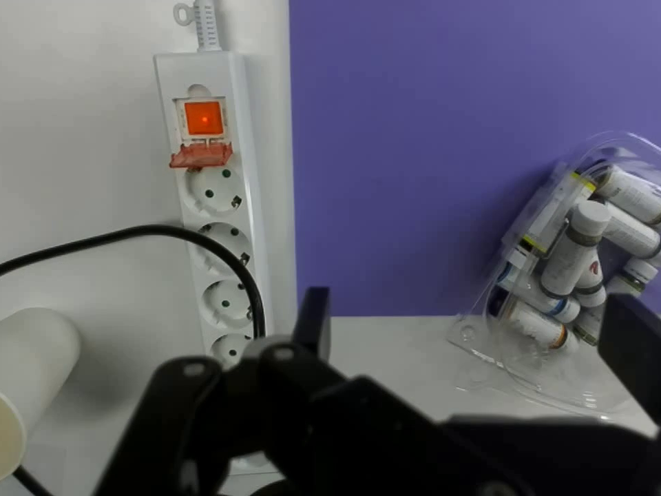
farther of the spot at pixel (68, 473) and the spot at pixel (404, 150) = spot at pixel (68, 473)
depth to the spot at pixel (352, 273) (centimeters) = 40
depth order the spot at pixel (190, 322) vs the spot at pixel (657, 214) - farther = spot at pixel (190, 322)
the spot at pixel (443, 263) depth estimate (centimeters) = 40
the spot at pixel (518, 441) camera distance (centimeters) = 9
